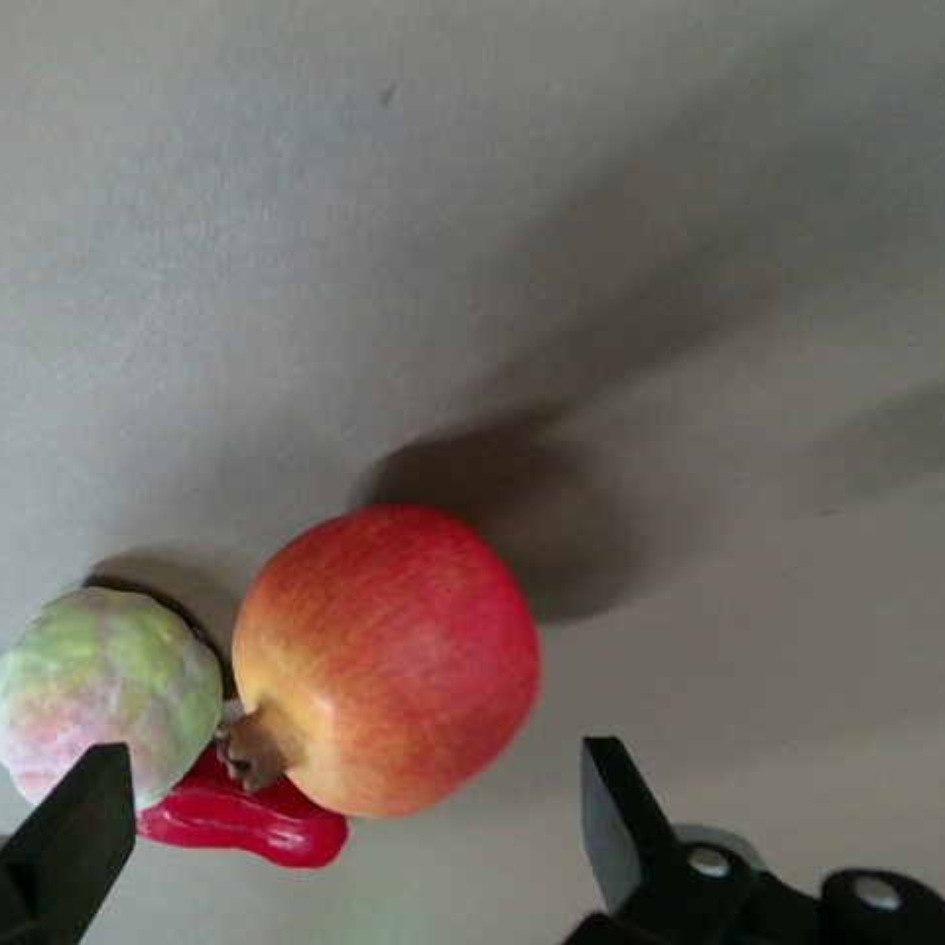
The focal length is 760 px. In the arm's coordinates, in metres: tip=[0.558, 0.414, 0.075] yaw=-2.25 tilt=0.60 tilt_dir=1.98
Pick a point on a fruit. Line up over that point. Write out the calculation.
Fruit: at (388, 658)
Spot straight below the gripper: (367, 730)
Offset right in the picture: about 0.002 m
Offset up in the picture: about 0.010 m
Picture right, in the arm's axes = (cos(yaw), sin(yaw)) = (cos(-2.25), sin(-2.25)) = (-0.628, -0.778)
Picture up, in the arm's axes = (-sin(yaw), cos(yaw)) = (0.778, -0.628)
Move = offset right * picture right + offset up * picture up = 0.002 * (-0.628, -0.778) + 0.010 * (0.778, -0.628) = (0.007, -0.008) m
New position = tip + move = (0.558, 0.414) + (0.007, -0.008) = (0.565, 0.406) m
Distance to move = sqrt(0.007^2 + (-0.008)^2) = 0.011 m
Lined up already (within 0.02 m)? 0.011 < 0.02, so yes
